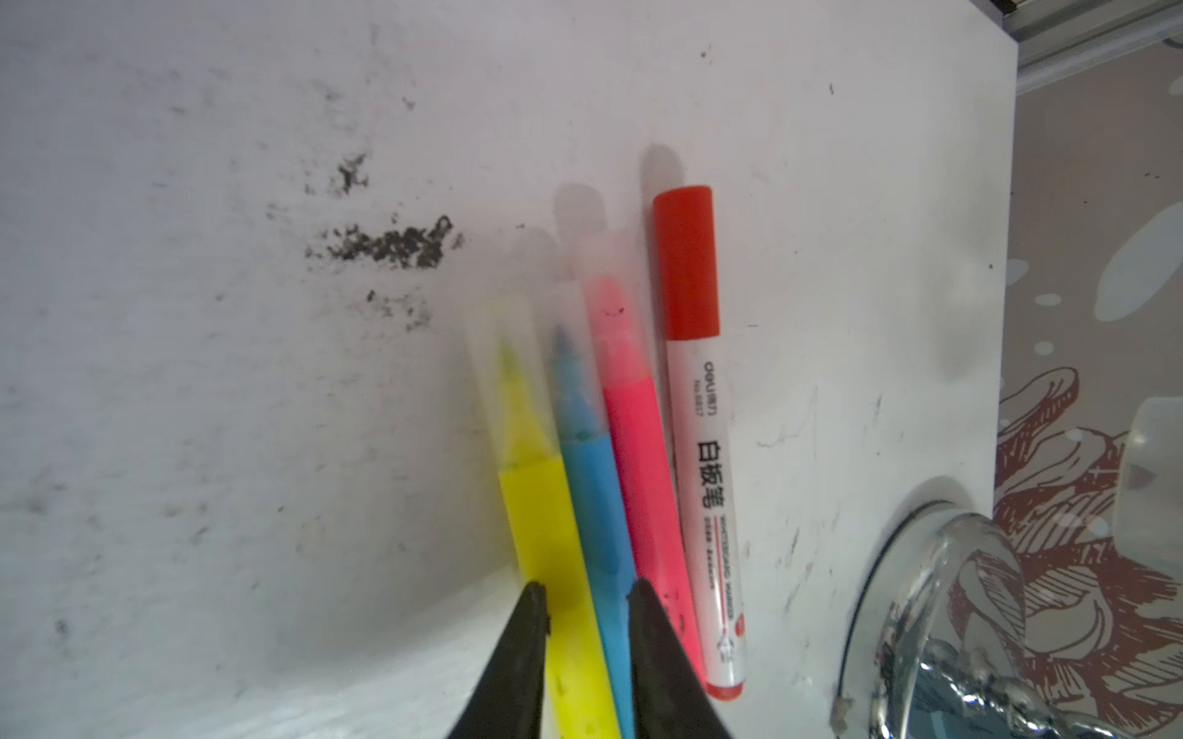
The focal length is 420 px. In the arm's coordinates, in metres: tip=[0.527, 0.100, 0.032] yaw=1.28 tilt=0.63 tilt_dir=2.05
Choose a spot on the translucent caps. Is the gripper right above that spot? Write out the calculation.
Translucent caps: pixel (505, 371)
Going straight down, the gripper lands at: (585, 600)
Error right in the picture ~ -0.013 m
Error up in the picture ~ 0.048 m
Picture right, in the arm's axes = (cos(yaw), sin(yaw)) = (cos(1.28), sin(1.28)) = (0.287, 0.958)
Picture up, in the arm's axes = (-sin(yaw), cos(yaw)) = (-0.958, 0.287)
Move = error right * picture right + error up * picture up = -0.013 * (0.287, 0.958) + 0.048 * (-0.958, 0.287) = (-0.050, 0.001) m
Goal = tip + move = (0.527, 0.100) + (-0.050, 0.001) = (0.477, 0.101) m
Length of the move = sqrt((-0.050)**2 + 0.001**2) = 0.050 m
Lined up (within 0.02 m)? 0.050 >= 0.02, so no
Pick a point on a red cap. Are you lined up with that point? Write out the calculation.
Red cap: pixel (688, 262)
Going straight down, the gripper lands at: (585, 600)
Error right in the picture ~ 0.035 m
Error up in the picture ~ 0.075 m
Picture right, in the arm's axes = (cos(yaw), sin(yaw)) = (cos(1.28), sin(1.28)) = (0.287, 0.958)
Picture up, in the arm's axes = (-sin(yaw), cos(yaw)) = (-0.958, 0.287)
Move = error right * picture right + error up * picture up = 0.035 * (0.287, 0.958) + 0.075 * (-0.958, 0.287) = (-0.062, 0.055) m
Goal = tip + move = (0.527, 0.100) + (-0.062, 0.055) = (0.465, 0.155) m
Length of the move = sqrt((-0.062)**2 + 0.055**2) = 0.083 m
Lined up (within 0.02 m)? 0.083 >= 0.02, so no
